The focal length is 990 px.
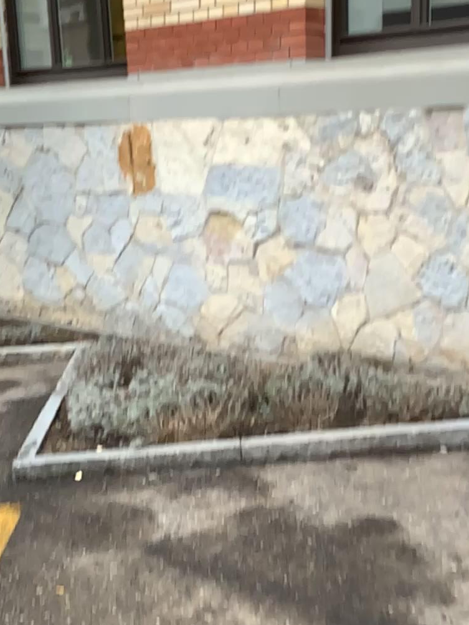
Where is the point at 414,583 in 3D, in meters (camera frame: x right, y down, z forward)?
(0.57, 0.86, 3.12)

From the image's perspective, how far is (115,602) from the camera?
123 inches

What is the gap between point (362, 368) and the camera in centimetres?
478

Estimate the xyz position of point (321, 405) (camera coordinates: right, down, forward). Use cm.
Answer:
(41, 44, 466)

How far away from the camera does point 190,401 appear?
4687mm

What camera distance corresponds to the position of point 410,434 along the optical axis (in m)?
4.43

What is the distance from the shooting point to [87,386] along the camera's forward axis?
15.9ft

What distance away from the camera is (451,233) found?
498 centimetres

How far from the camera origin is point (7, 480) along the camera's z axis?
4.31 m

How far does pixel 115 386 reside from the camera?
190 inches

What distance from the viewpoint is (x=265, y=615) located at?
9.68ft
